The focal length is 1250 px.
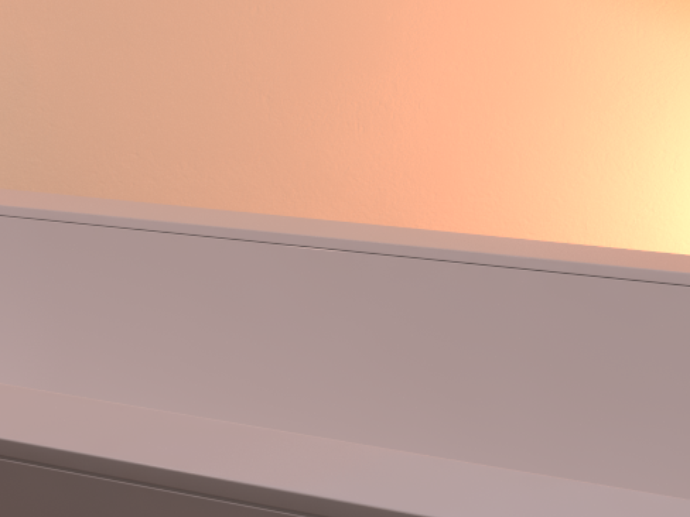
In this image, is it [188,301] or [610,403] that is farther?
[188,301]

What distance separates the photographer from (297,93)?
10.5 feet

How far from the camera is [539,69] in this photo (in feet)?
9.67

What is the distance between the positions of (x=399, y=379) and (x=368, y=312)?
92 millimetres

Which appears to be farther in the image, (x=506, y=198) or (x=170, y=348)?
(x=506, y=198)

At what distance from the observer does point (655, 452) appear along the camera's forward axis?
4.78 ft

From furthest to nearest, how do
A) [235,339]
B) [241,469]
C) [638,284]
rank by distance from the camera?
[235,339], [638,284], [241,469]

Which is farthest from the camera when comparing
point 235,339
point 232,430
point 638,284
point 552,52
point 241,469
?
point 552,52

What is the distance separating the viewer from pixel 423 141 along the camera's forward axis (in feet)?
10.2

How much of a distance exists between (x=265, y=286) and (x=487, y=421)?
1.08 ft

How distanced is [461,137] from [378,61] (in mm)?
281

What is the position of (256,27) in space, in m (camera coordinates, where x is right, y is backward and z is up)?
(-0.22, -3.20, 0.59)

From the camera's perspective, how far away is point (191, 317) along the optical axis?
1651mm

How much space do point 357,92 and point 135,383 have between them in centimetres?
158

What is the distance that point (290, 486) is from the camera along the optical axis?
0.83 m

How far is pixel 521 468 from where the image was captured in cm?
152

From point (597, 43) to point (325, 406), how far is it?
1.57m

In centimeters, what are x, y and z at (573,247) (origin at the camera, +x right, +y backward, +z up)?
(28, -151, 1)

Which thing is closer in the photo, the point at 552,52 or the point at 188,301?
the point at 188,301

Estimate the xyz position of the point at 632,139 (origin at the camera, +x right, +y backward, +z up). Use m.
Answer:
(0.67, -2.90, 0.28)

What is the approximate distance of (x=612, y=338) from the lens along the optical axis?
144 centimetres

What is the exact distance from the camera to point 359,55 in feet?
10.2

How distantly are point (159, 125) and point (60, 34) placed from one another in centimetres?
38
